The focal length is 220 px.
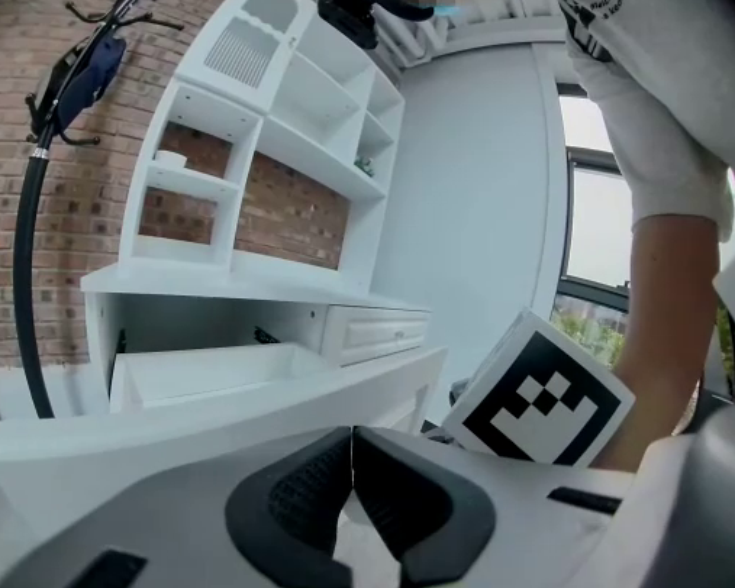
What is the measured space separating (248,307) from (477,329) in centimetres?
112.1

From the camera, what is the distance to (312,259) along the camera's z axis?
1239mm

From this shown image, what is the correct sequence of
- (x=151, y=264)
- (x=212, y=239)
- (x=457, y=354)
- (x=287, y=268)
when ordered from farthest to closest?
(x=457, y=354) > (x=287, y=268) > (x=212, y=239) > (x=151, y=264)

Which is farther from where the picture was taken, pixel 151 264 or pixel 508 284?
pixel 508 284

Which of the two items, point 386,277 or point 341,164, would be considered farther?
point 386,277

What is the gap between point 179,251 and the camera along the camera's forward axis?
0.620 m

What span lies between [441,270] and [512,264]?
1.296 ft

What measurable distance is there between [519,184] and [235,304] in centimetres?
153.0

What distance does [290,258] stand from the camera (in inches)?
44.06

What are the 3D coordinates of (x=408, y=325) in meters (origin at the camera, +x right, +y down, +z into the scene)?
(0.152, 0.115, 0.805)

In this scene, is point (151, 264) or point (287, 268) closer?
point (151, 264)

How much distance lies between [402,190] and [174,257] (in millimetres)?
1369

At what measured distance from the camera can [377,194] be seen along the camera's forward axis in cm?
115.6

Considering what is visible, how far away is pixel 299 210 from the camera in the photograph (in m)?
1.104

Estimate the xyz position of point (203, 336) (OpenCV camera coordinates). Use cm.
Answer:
(-64.4, 15.5, 71.9)

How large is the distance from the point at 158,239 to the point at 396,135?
50.02 inches

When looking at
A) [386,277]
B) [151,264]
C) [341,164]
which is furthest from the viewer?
[386,277]

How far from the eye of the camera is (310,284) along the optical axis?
114.0cm

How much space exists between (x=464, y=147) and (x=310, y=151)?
1013mm

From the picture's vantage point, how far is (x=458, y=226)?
1237 millimetres

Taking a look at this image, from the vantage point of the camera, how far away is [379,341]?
652 mm

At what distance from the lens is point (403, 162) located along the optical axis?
1465 millimetres

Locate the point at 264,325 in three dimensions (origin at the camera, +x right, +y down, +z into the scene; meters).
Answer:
(-0.312, 0.091, 0.617)
